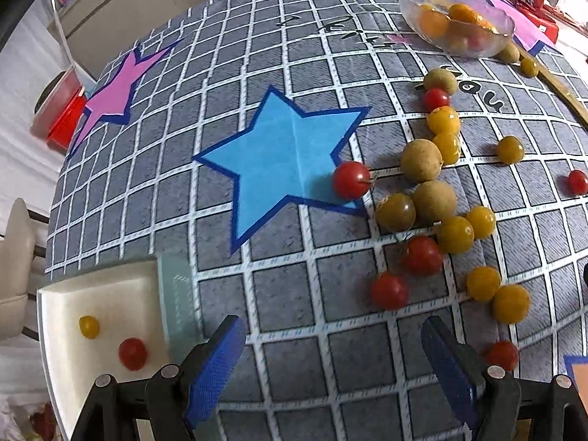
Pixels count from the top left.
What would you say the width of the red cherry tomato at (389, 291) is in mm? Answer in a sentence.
The width across the red cherry tomato at (389, 291) works out to 19 millimetres.
